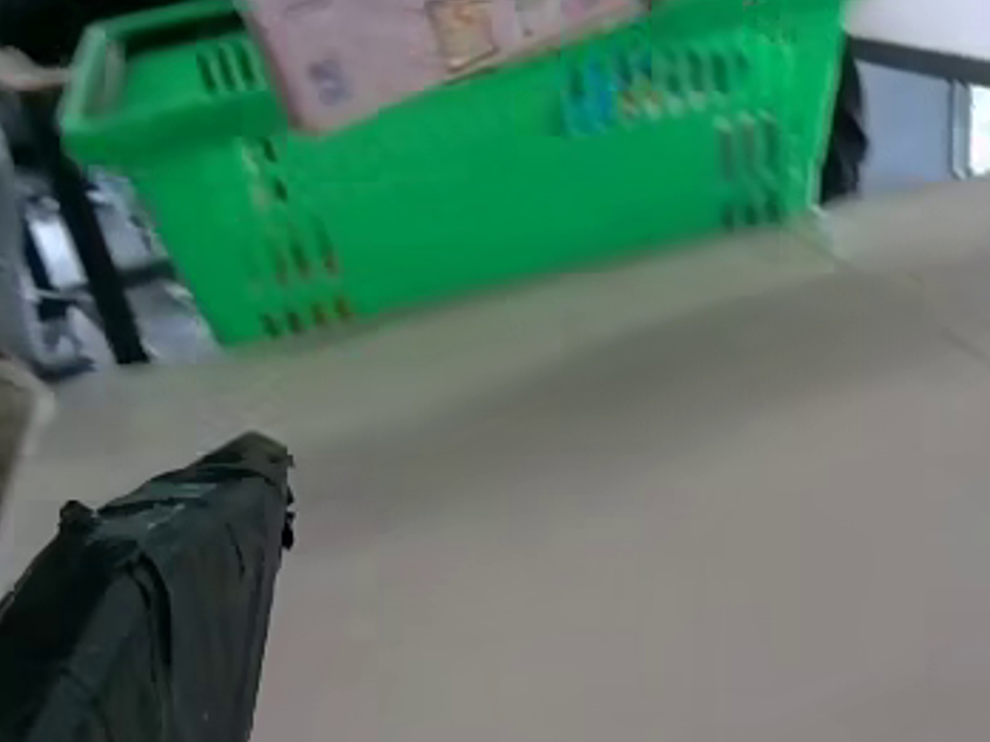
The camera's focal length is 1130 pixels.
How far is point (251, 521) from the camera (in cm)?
9.1
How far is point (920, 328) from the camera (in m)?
0.464
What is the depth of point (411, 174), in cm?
53.1
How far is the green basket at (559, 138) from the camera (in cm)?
54.2
